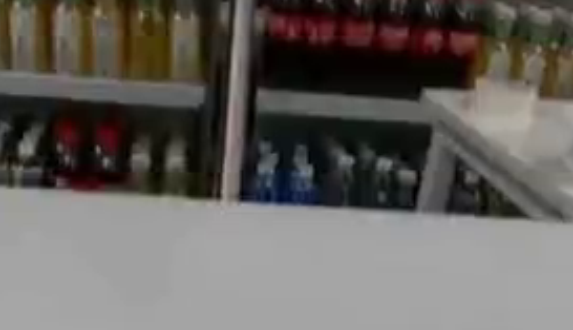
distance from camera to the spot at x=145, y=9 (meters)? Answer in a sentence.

Along the camera's viewing axis, the spot at x=145, y=9 is 1.31 m out.

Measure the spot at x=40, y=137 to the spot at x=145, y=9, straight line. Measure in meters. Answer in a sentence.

In the real scene, the spot at x=40, y=137 and the spot at x=145, y=9 are separated by 0.36 m, point to point.

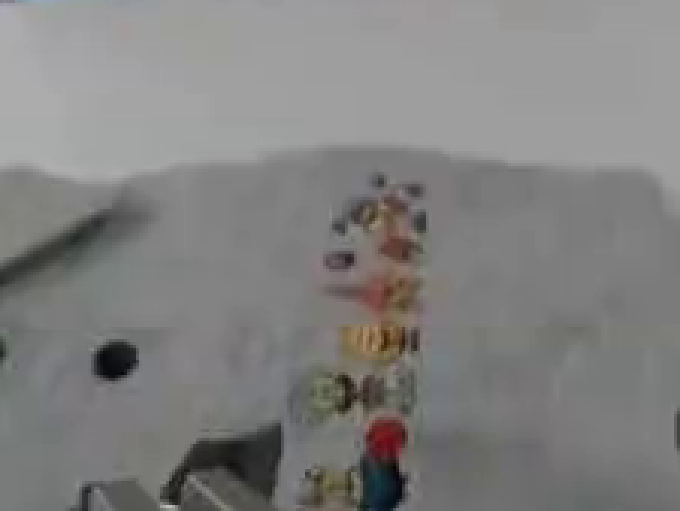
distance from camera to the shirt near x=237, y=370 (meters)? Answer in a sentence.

Along the camera's viewing axis, the shirt near x=237, y=370 is 0.34 m out.

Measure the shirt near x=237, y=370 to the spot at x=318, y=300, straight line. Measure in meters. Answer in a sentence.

In the real scene, the shirt near x=237, y=370 and the spot at x=318, y=300 are separated by 0.04 m, point to point.

